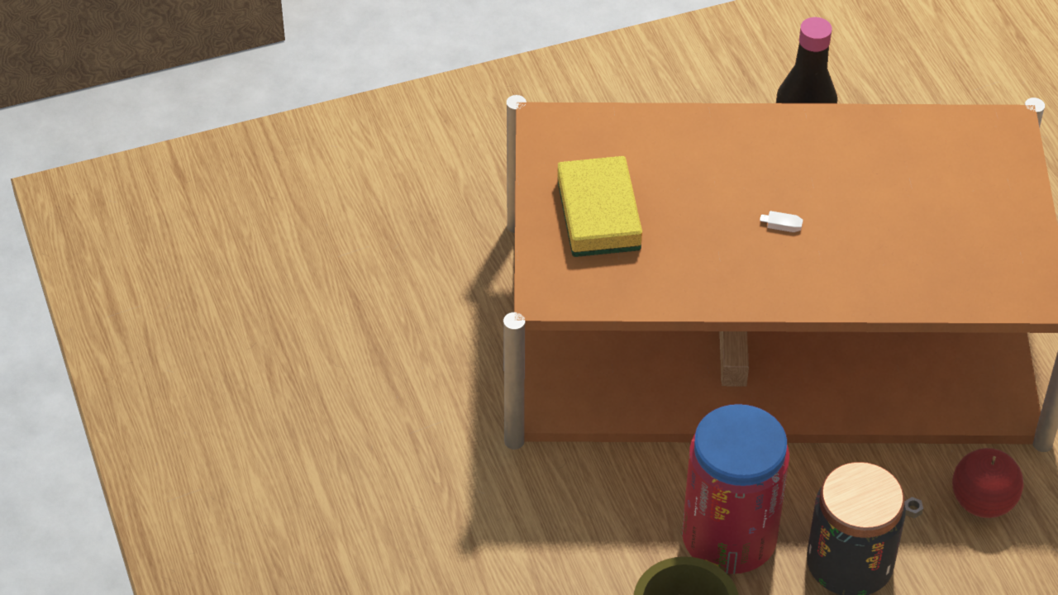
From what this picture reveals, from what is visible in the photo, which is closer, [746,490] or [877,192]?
[746,490]

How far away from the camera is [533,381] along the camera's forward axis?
2.278 metres

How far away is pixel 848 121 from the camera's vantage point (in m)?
2.275

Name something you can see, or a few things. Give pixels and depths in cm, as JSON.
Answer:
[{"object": "block", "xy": [734, 358], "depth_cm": 225.8}]

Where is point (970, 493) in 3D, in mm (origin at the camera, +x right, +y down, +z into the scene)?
(400, 178, 2159)

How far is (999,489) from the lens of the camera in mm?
2152

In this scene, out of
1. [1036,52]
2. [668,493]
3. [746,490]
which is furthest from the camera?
[1036,52]

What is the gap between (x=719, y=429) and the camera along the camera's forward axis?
2.072 meters

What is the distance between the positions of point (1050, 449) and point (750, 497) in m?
0.355

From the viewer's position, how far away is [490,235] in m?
2.417

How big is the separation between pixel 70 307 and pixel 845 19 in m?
0.902

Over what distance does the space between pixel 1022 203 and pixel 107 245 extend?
0.903 metres

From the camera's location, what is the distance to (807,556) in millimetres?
2153

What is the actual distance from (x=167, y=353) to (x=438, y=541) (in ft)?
1.138

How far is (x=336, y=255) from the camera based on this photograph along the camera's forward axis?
239.8 centimetres

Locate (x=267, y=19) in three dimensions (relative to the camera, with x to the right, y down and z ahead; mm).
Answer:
(-387, -412, 3536)

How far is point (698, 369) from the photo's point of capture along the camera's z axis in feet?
7.507

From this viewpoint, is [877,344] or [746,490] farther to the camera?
[877,344]
